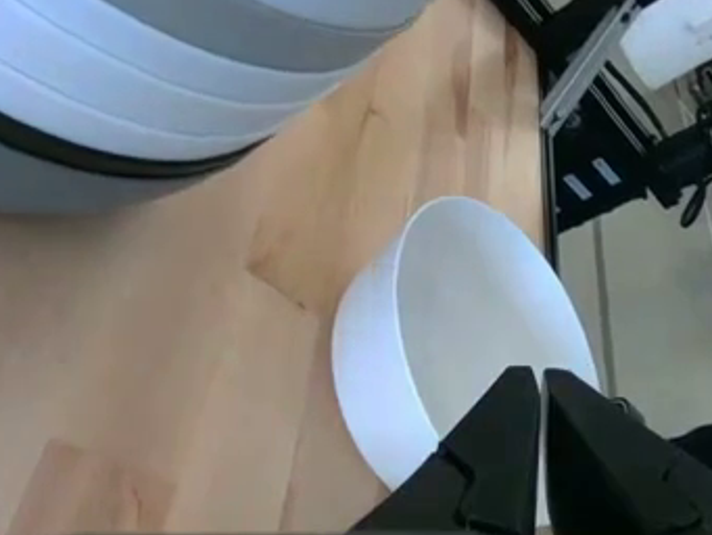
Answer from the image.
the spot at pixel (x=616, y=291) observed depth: 215 cm
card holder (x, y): not in the image
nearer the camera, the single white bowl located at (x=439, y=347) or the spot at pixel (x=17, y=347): the spot at pixel (x=17, y=347)
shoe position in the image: shoe not found
